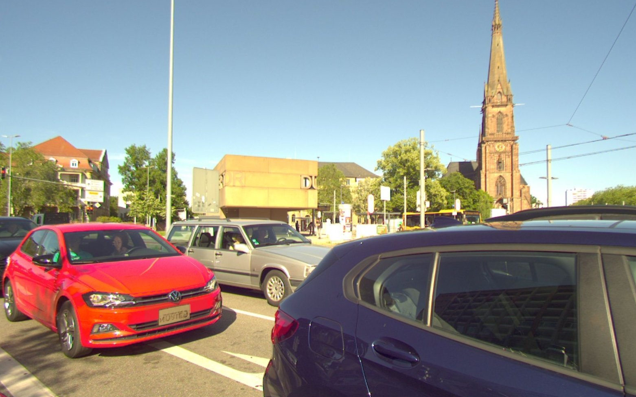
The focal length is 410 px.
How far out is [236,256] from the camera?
7422 mm

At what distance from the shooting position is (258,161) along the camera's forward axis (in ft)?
128

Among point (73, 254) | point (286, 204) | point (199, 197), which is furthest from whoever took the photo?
point (286, 204)

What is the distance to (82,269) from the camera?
4.61m

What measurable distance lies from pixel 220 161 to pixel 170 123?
24765mm

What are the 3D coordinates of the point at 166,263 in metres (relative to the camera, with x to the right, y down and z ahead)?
(-1.90, 0.80, 5.17)

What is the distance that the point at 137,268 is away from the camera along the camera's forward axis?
4.77 meters

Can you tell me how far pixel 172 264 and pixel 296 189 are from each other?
115ft

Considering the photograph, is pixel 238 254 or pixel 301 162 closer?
pixel 238 254

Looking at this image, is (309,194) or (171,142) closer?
(171,142)

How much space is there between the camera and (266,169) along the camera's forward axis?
3932 cm

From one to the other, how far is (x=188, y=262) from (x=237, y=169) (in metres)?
33.6

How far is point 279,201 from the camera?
39.5 metres

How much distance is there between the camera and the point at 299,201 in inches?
1587

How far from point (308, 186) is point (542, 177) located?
68.2 feet

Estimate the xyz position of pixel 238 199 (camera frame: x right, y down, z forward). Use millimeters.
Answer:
(-7377, 94, 38184)

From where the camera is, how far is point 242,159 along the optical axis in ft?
127

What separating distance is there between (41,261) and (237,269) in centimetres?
306

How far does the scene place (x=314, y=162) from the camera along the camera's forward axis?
4111 centimetres

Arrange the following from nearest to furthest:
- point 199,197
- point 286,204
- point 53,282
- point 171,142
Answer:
point 53,282, point 199,197, point 171,142, point 286,204

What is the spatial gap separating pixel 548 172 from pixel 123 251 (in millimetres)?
30773

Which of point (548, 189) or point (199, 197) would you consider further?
point (548, 189)

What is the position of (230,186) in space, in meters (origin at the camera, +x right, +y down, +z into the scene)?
(-8.10, -1.08, 38.06)
